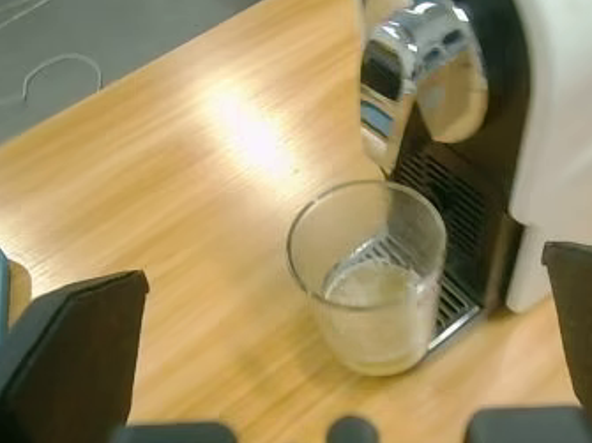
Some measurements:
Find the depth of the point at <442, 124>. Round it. around 21 cm
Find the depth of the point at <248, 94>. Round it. around 49 cm
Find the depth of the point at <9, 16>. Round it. around 227 cm
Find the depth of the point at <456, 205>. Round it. around 26 cm
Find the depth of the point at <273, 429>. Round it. around 30 cm
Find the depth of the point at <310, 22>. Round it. around 54 cm
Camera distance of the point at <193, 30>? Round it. around 196 cm
